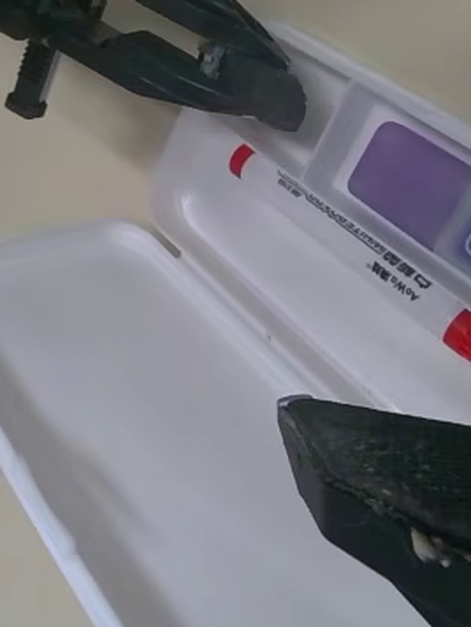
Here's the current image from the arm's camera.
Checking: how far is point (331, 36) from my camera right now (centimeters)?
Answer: 22.0 centimetres
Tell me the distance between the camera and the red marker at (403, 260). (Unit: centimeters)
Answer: 20.9 centimetres
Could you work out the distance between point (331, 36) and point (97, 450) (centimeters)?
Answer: 14.8 centimetres
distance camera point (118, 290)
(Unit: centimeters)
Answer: 26.0 centimetres
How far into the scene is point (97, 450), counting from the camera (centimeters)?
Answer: 19.8 centimetres
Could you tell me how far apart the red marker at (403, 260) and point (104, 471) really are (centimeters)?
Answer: 10.5 centimetres
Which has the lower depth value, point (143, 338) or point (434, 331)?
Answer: Point (434, 331)
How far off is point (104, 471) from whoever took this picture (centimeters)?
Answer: 19.3 centimetres
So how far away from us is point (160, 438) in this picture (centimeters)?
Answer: 20.9 centimetres
